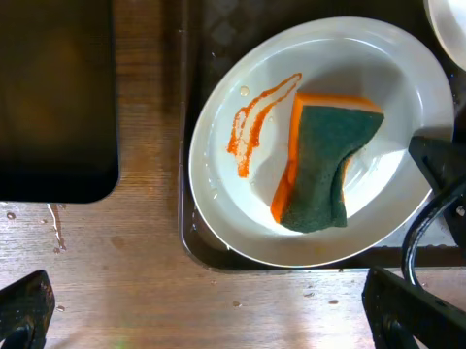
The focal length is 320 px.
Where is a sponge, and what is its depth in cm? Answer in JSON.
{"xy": [336, 121], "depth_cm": 20.1}
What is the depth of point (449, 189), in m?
0.178
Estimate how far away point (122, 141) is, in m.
0.226
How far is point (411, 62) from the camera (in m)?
0.208
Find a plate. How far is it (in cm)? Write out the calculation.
Pixel: (352, 56)
Edge pixels: (204, 219), (438, 64)
Apparent span = √((438 − 204)² + (219 − 64)²) = 281 px
True span ≈ 19.1 cm
Distance = focal length × true span / apparent span = 320 × 19.1 / 281 = 21.8 cm
